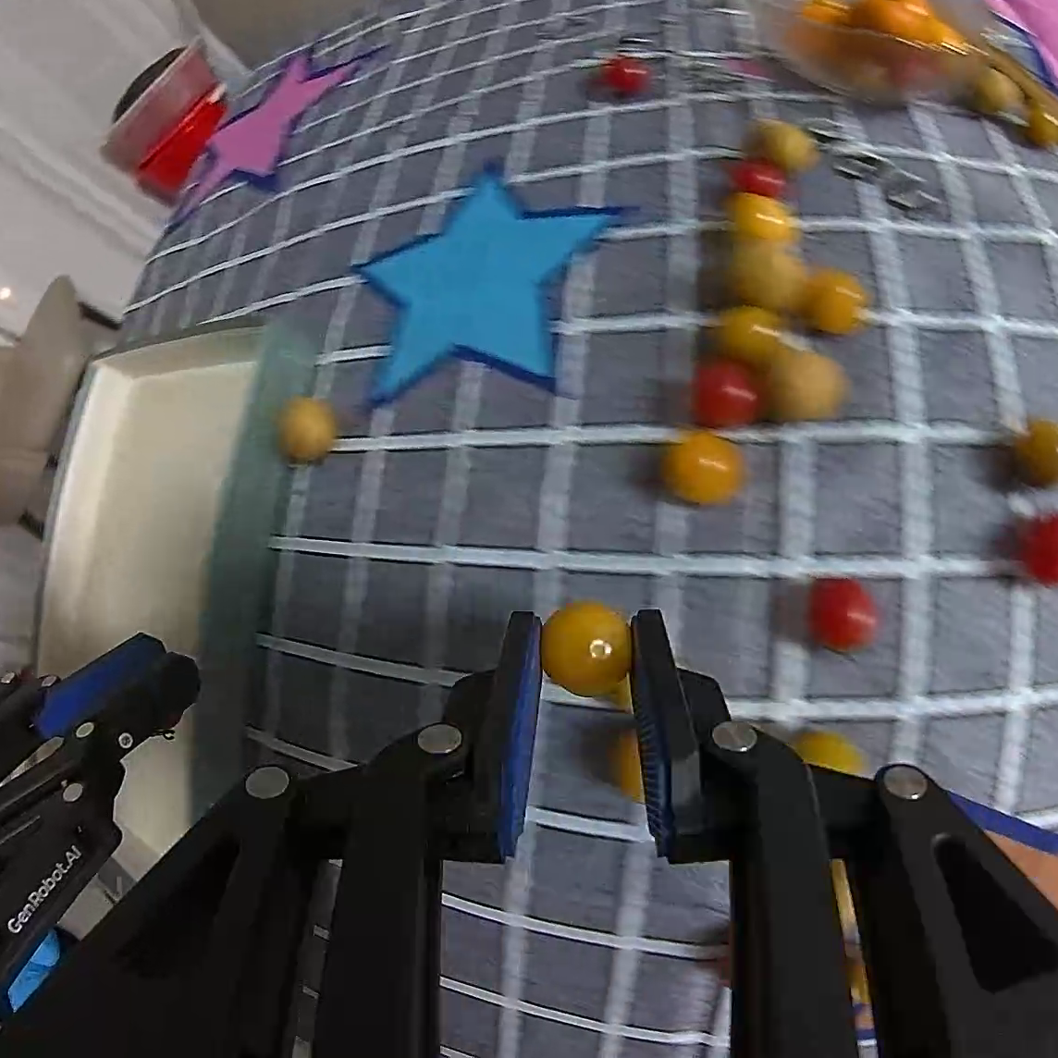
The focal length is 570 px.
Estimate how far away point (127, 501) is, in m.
0.26
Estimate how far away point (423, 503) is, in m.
0.20
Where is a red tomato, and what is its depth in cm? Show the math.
Pixel: (726, 392)
Edges: (693, 393), (759, 393)
Apparent size = 759 − 693 = 66 px
Real size ≈ 2.0 cm
Distance from the camera = focal length × real size / apparent size = 570 × 2.0 / 66 = 17.3 cm
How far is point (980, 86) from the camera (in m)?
0.16
